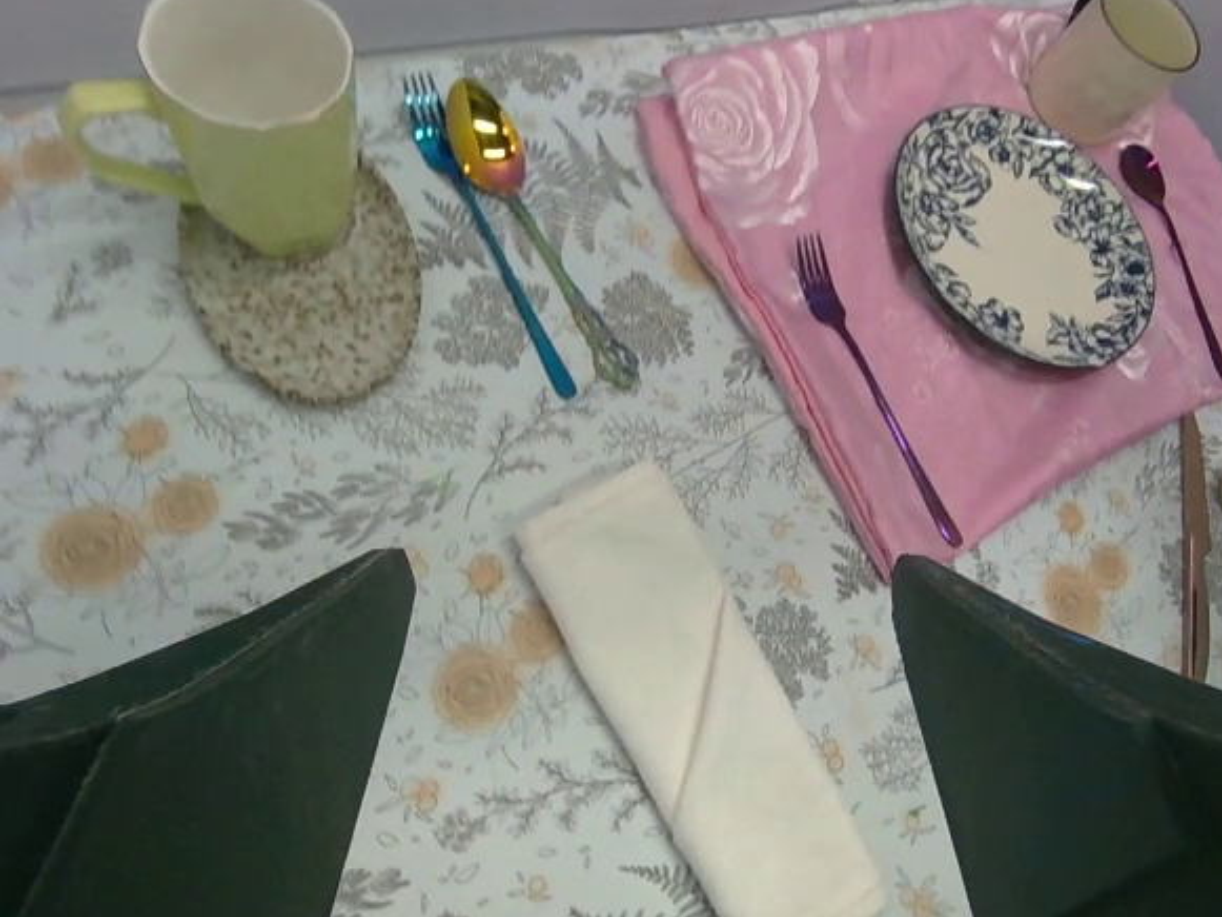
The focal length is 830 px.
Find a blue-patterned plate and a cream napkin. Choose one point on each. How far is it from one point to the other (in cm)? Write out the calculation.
Blue-patterned plate: at (1025, 238), depth ≈ 59.5 cm
Cream napkin: at (676, 669), depth ≈ 40.9 cm
Offset in the image plane ≈ 37.2 cm
Depth offset = 59.5 − 40.9 = 18.6 cm
Distance = √(offset in the image plane² + depth offset²) = √(37.2² + 18.6²) = 41.6 cm
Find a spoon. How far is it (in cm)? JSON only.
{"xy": [1143, 171], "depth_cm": 66.5}
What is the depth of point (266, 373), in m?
0.407
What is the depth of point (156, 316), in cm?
40.8
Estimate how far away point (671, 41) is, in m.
0.576
